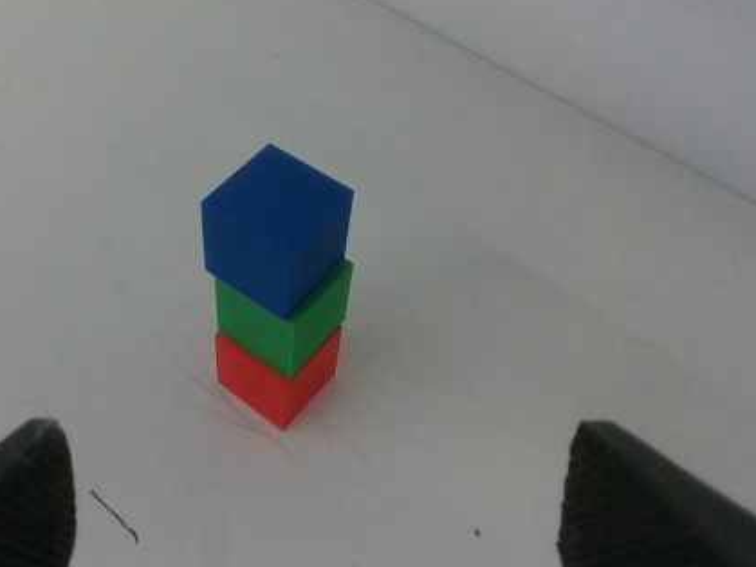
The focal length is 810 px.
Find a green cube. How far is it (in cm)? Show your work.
Location: (282, 340)
Opposite edges: (225, 334), (344, 315)
Span in the image = √((344 - 225)² + (334 - 315)²) = 121 px
Real span ≈ 6.4 cm
Depth = focal length × real span / span in the image = 810 × 6.4 / 121 = 42.8 cm
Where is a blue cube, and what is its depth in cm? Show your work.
Location: (276, 212)
Opposite edges: (235, 287), (312, 169)
Span in the image = √((312 - 235)² + (287 - 169)²) = 141 px
Real span ≈ 6.7 cm
Depth = focal length × real span / span in the image = 810 × 6.7 / 141 = 38.5 cm
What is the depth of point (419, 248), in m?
0.56
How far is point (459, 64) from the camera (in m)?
0.67
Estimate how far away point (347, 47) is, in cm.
67.9
